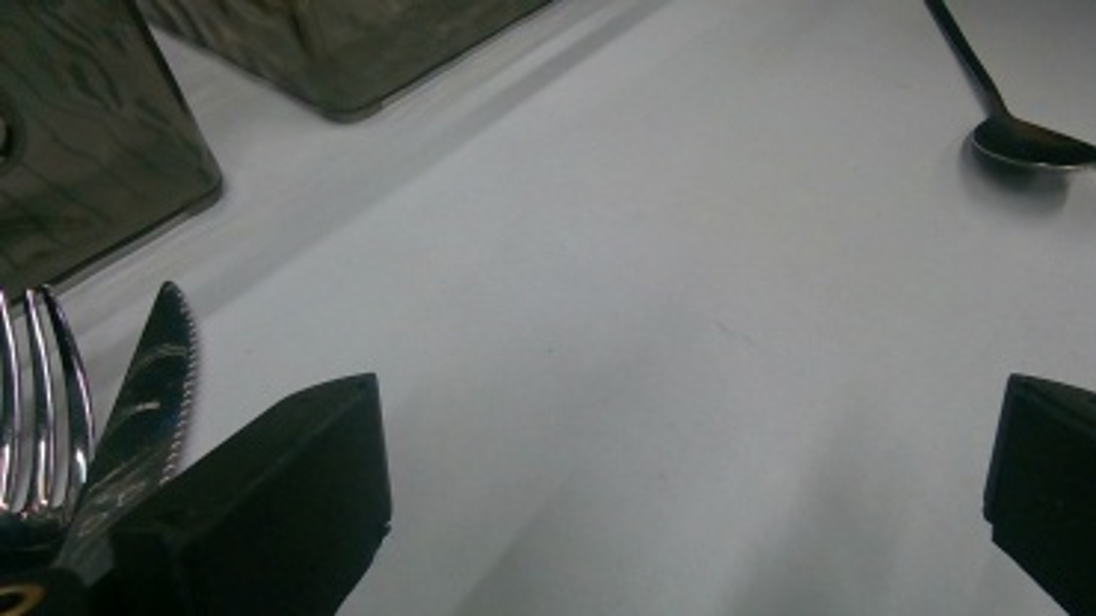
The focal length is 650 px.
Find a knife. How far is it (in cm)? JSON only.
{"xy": [131, 466], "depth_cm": 12.4}
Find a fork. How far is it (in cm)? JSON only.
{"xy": [39, 460], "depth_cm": 12.4}
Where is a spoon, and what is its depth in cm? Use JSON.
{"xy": [1023, 143], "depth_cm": 19.5}
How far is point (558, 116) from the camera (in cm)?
20.3
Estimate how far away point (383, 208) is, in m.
0.173
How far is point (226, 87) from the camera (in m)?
0.200
